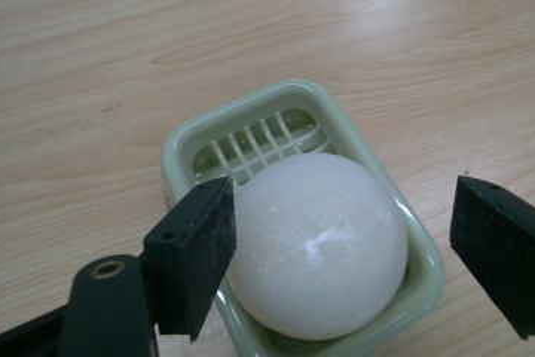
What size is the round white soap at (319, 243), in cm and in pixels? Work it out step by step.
Physical span ≈ 6.4 cm
Endpoints: (309, 338), (329, 154)
Span in pixels = √((329 − 309)² + (338 − 154)²) = 185 px
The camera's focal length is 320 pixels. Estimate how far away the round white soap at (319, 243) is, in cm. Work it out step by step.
Distance from the camera = focal length × physical span / span in pixels = 320 × 6.4 / 185 = 11.1 cm
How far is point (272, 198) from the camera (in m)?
0.112
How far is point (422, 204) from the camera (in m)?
0.166
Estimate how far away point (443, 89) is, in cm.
19.6
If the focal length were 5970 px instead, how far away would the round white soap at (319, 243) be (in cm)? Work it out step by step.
Distance from the camera = focal length × physical span / span in pixels = 5970 × 6.4 / 185 = 206.5 cm
